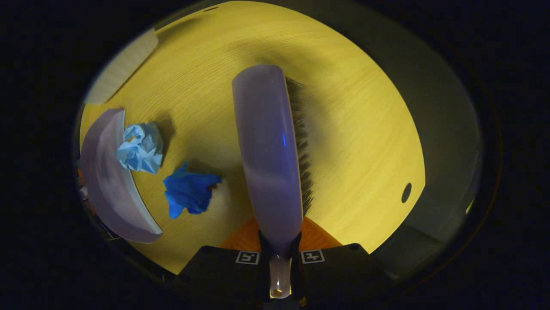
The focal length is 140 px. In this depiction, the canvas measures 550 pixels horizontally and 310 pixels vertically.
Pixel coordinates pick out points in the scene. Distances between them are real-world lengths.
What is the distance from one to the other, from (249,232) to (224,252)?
0.03 metres

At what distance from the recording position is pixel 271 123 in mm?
73

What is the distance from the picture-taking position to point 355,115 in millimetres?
130

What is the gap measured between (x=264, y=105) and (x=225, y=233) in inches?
5.65

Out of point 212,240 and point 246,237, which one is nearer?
point 246,237

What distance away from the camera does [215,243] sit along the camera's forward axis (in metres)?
0.14

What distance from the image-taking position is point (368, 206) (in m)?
0.17

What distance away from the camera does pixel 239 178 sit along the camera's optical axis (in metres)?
0.12

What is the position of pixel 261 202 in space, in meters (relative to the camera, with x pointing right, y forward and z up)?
(-0.007, 0.085, -0.024)

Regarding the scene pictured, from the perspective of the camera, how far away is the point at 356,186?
0.494ft

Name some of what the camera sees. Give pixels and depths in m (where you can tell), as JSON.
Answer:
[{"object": "bench", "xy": [365, 128], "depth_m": 0.136}, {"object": "dustpan", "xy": [107, 180]}, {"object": "dark blue wad", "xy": [189, 193]}, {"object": "light blue wad", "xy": [141, 147]}]

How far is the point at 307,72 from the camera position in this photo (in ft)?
0.36

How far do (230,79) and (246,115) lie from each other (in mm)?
71

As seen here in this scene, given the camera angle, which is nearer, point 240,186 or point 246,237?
point 246,237

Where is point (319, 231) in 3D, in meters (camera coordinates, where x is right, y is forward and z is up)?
(0.035, 0.091, -0.053)

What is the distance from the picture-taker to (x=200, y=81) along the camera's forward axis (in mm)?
96

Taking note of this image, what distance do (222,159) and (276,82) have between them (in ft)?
0.27
